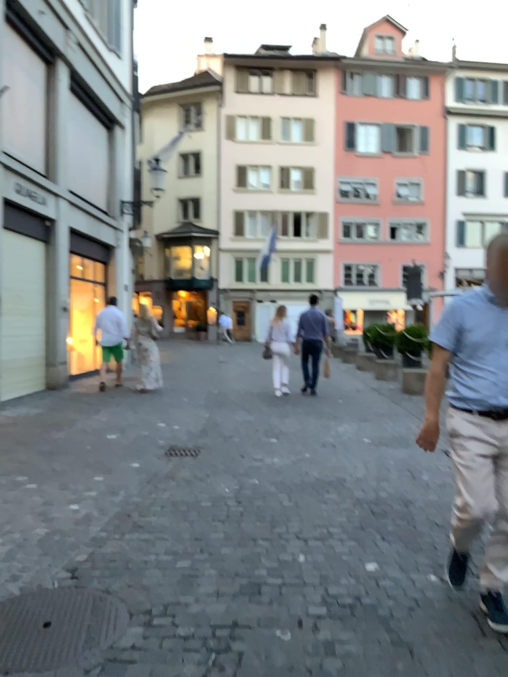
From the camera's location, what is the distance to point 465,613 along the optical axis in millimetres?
2521

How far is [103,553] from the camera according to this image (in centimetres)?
324

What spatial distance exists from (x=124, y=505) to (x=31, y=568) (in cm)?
101

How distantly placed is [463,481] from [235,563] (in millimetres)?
1296

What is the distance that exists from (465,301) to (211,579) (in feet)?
6.09

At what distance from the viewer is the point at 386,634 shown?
2332 millimetres

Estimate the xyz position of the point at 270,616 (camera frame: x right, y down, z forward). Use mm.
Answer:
(75, 1259, 2496)

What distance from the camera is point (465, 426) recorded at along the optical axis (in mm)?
2541

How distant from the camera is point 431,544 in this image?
3.30 m

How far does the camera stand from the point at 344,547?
3.24 meters

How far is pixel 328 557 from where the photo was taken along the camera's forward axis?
310 cm

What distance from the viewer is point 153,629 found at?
2.43 m

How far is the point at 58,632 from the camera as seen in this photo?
8.01 ft

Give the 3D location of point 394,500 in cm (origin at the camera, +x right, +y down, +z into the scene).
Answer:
(103, 123, 411)

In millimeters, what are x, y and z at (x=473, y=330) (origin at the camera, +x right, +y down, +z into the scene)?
(988, -2, 2531)
